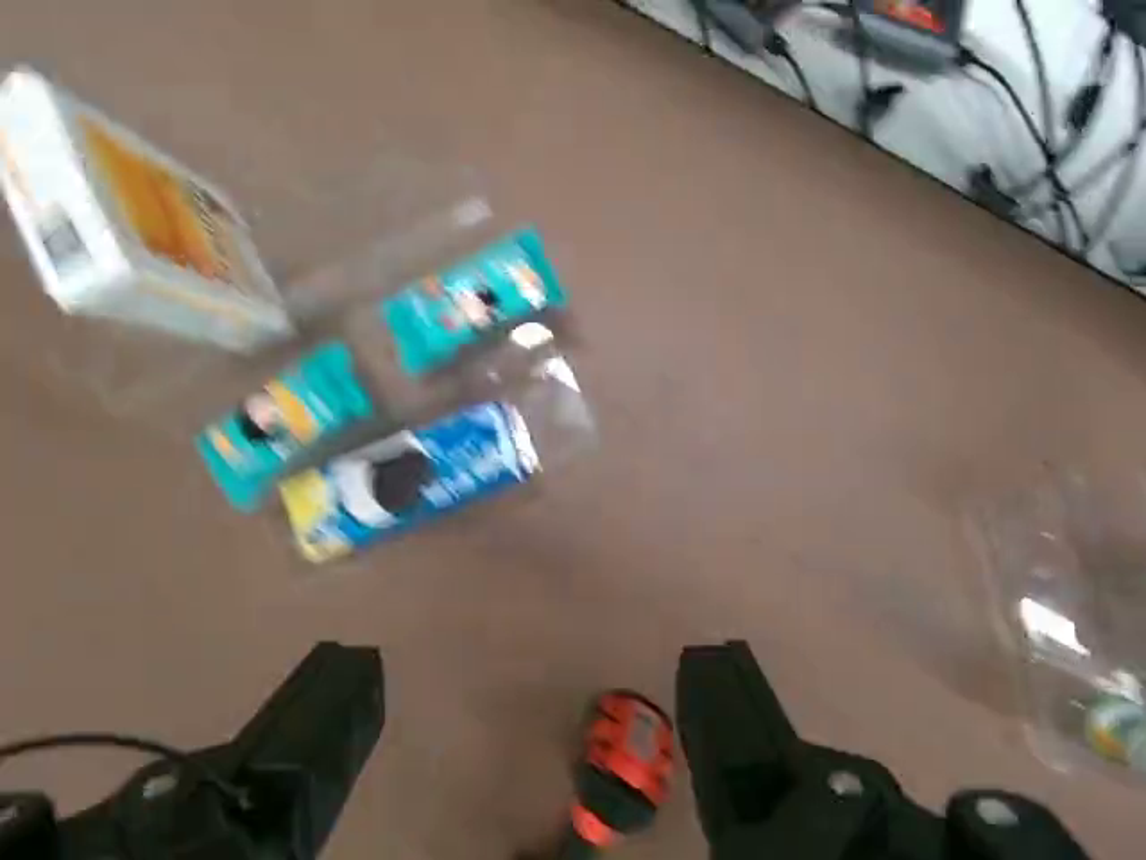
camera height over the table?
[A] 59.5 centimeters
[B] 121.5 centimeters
[A]

